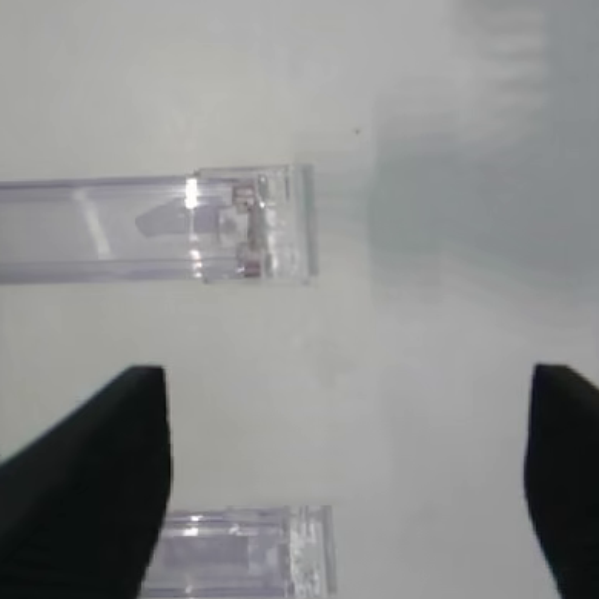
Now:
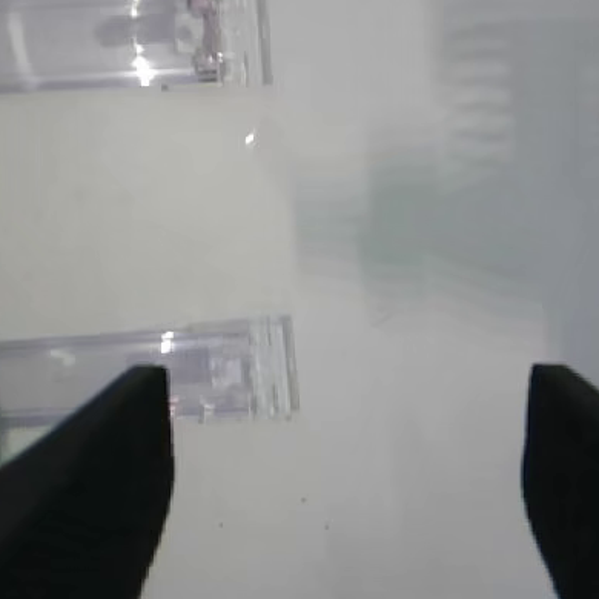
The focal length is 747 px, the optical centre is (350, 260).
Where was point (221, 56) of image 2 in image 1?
[266, 249]
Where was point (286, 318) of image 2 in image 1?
[325, 508]
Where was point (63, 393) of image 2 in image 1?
hidden
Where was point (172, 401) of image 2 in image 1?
[207, 581]
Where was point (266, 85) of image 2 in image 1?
[312, 276]
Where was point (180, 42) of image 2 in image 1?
[224, 235]
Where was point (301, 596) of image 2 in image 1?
out of view
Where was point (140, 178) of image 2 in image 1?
[179, 367]
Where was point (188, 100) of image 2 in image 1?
[230, 292]
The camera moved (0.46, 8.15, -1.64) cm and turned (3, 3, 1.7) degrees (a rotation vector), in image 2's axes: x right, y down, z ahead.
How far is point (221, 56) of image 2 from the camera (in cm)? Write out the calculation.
In image 1: (266, 249)
Lens distortion: small
With the camera's turn undone = (266, 249) rotated by (-3, -3, -1.7) degrees = (226, 291)
Shift in y = 291 - 56 = 235 px
Pixels from centre = 291 - 260 = 31 px
Depth = (focal length * move down - pixels from centre * move ahead) / shift = (747 * 8.15 - 31 * (-1.64)) / 235 = (6088.05 - (-50.84)) / 235 = 6138.89 / 235 = 26.1 cm
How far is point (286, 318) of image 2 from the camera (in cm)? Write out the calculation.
In image 1: (325, 508)
Lens distortion: small
With the camera's turn undone = (325, 508) rotated by (-3, -3, -1.7) degrees = (293, 554)
Shift in y = 554 - 318 = 236 px
Pixels from centre = 554 - 260 = 294 px
Depth = (focal length * move down - pixels from centre * move ahead) / shift = (747 * 8.15 - 294 * (-1.64)) / 236 = (6088.05 - (-482.16)) / 236 = 6570.21 / 236 = 27.8 cm
